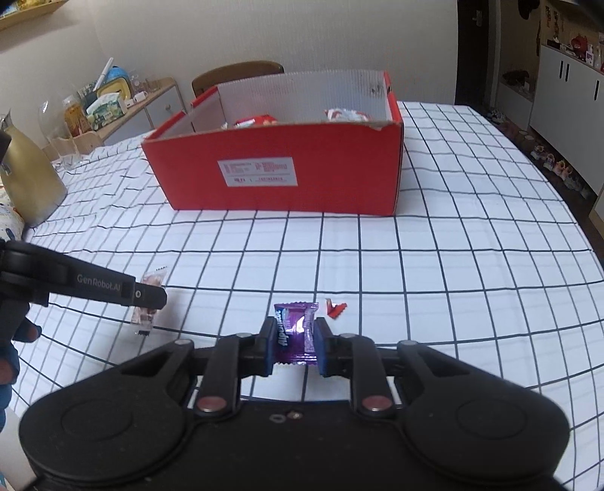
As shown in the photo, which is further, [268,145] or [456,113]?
[456,113]

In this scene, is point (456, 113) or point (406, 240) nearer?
point (406, 240)

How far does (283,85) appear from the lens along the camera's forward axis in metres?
0.379

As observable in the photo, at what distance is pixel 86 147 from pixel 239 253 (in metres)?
0.768

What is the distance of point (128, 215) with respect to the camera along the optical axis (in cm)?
36.8

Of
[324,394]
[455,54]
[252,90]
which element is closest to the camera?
[324,394]

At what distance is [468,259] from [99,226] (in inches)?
19.34

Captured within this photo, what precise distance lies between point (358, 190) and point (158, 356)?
0.768ft

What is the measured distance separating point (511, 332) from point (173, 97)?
1.366 meters

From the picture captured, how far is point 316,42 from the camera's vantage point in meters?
0.905

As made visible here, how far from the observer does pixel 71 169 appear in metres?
0.592

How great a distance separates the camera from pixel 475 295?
0.206 metres

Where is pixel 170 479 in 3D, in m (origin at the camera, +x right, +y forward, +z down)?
(-0.022, 0.034, 0.038)

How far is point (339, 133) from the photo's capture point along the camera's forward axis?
218 millimetres

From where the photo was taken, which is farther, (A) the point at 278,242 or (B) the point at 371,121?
(A) the point at 278,242

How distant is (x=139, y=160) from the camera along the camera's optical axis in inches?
18.90

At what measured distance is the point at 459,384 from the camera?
5.9 centimetres

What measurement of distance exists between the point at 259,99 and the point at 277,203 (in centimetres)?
22.5

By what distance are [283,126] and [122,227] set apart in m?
0.280

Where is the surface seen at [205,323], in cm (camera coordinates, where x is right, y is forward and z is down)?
(-7.8, 23.1, 5.7)

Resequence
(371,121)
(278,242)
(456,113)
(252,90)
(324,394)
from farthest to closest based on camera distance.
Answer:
(456,113), (252,90), (278,242), (371,121), (324,394)

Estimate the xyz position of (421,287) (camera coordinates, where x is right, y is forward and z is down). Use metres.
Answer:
(0.107, 0.222, 0.025)

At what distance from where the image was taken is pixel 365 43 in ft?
2.901
